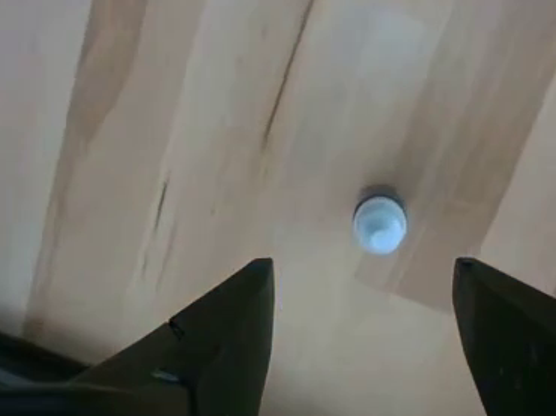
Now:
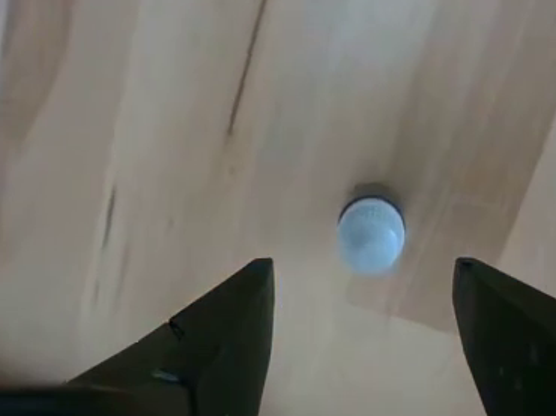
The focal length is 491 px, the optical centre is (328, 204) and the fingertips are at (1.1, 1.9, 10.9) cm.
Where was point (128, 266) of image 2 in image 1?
[173, 247]
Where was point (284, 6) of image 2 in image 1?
[317, 38]
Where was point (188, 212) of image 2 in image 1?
[227, 203]
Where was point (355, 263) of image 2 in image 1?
[363, 250]
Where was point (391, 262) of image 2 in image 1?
[393, 249]
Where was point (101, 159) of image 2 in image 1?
[157, 157]
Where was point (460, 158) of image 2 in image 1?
[452, 167]
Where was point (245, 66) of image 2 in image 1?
[282, 85]
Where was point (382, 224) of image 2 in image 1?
[389, 218]
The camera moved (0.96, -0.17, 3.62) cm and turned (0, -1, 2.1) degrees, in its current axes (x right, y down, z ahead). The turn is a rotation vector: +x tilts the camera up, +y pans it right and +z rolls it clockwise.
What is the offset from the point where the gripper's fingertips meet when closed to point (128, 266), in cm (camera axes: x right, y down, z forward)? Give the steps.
Match in image 1: (173, 247)
Lens distortion: small
Without the rotation = (173, 247) rotated by (0, 1, -2.1) degrees = (184, 252)
Disparity in x = 184 - 128 = 56 px
Pixels from centre = 184 - 328 = -144 px
Depth = (focal length * move right - pixels from centre * move ahead) / disparity = (491 * 0.96 - (-144) * 3.62) / 56 = (471.36 - (-521.28)) / 56 = 992.64 / 56 = 17.7 cm
Right of the camera = (x - centre x) * depth / focal length = (128 - 328) * 17.7 / 491 = -7.2 cm
Down from the camera = (y - centre y) * depth / focal length = (266 - 204) * 17.7 / 491 = 2.2 cm
Offset = (right, down, depth) - fingertips = (-7.2, 2.2, 17.7) - (1.1, 1.9, 10.9) = (-8.3, 0.3, 6.8) cm
Between the fingers? no
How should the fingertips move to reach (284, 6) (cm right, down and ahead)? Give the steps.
Match in image 1: (317, 38)
Lens distortion: small
Without the rotation = (317, 38) rotated by (0, 1, -2.1) degrees = (319, 38)
Disparity in x = 319 - 284 = 35 px
Pixels from centre = 319 - 328 = -9 px
Depth = (focal length * move right - pixels from centre * move ahead) / disparity = (491 * 0.96 - (-9) * 3.62) / 35 = (471.36 - (-32.58)) / 35 = 503.94 / 35 = 14.4 cm
Right of the camera = (x - centre x) * depth / focal length = (284 - 328) * 14.4 / 491 = -1.3 cm
Down from the camera = (y - centre y) * depth / focal length = (6 - 204) * 14.4 / 491 = -5.8 cm
Offset = (right, down, depth) - fingertips = (-1.3, -5.8, 14.4) - (1.1, 1.9, 10.9) = (-2.4, -7.7, 3.5) cm
Between the fingers? no
